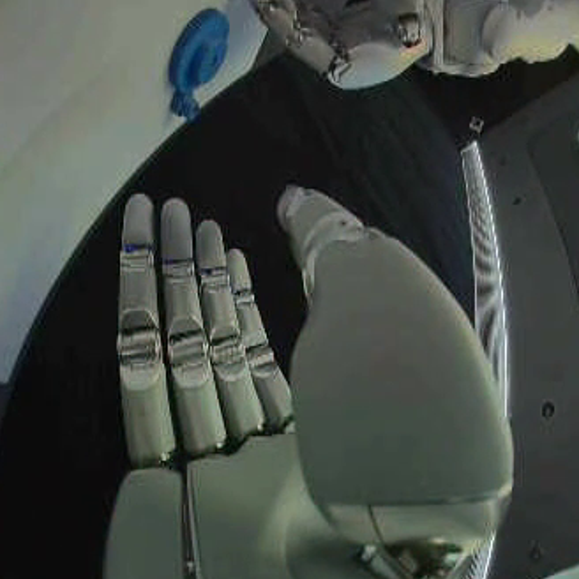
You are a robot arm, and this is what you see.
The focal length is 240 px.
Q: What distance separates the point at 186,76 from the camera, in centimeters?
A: The distance from the camera to the point at 186,76 is 14.8 centimeters.
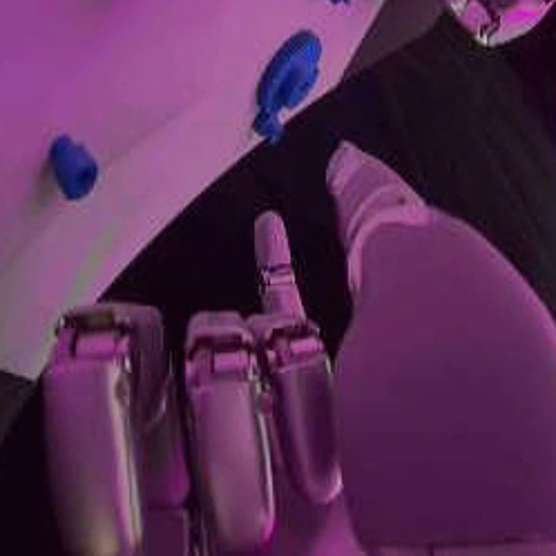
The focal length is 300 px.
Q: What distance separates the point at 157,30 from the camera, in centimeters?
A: The distance from the camera to the point at 157,30 is 9.7 centimeters.
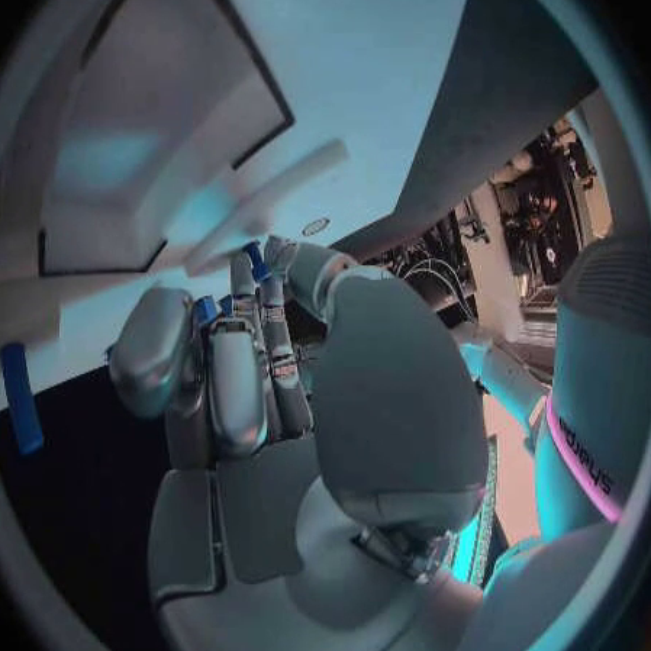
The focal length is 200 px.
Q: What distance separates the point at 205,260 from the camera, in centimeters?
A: The distance from the camera to the point at 205,260 is 10.1 centimeters.
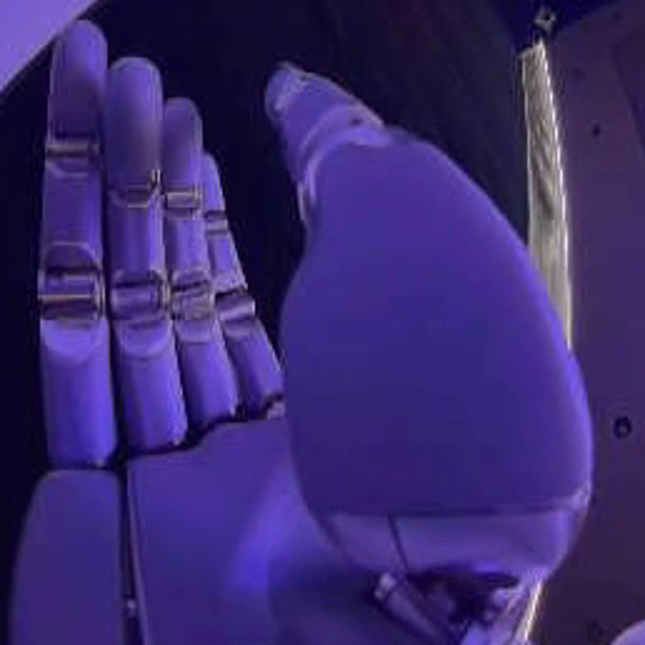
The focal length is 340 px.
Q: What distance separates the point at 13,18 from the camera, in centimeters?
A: The distance from the camera to the point at 13,18 is 8.8 centimeters.
